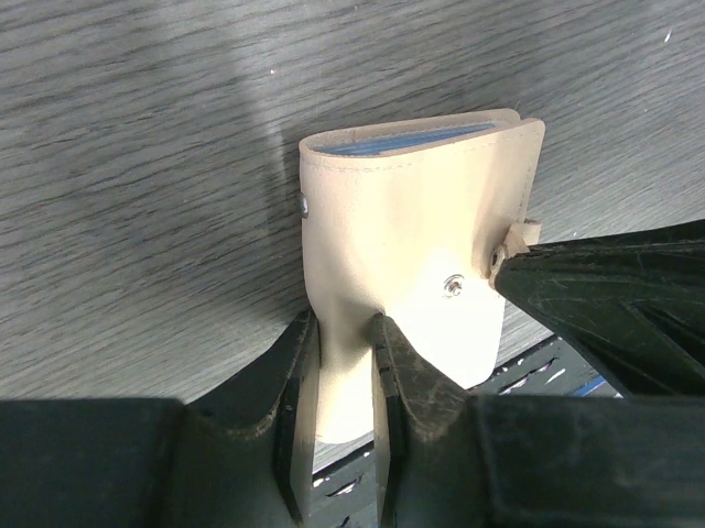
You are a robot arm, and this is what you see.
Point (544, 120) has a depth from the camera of 0.161 m.
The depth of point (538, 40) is 0.143 m.
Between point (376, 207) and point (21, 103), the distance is 0.078 m.
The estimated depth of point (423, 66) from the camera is 0.129 m.
